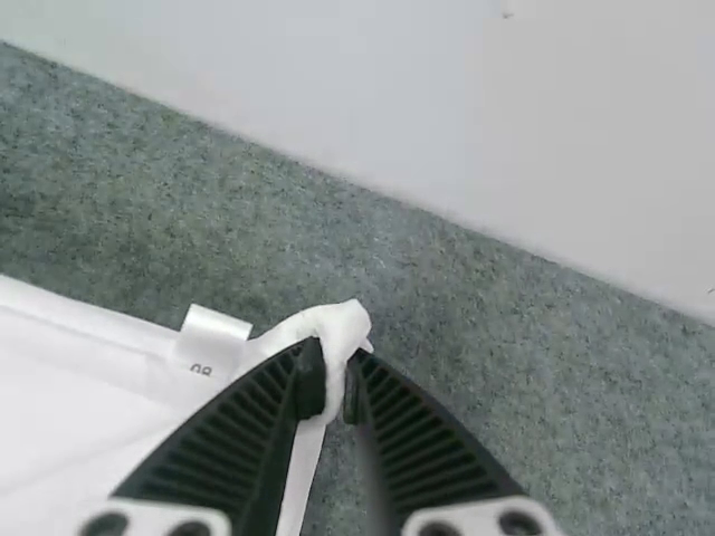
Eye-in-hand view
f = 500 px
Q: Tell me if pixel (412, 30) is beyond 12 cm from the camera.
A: Yes
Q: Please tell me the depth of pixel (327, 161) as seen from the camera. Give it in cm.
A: 29.8
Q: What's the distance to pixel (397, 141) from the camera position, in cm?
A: 29.2
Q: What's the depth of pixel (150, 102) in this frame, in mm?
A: 273
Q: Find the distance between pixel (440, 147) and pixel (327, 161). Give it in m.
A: 0.066
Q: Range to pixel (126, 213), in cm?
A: 24.5
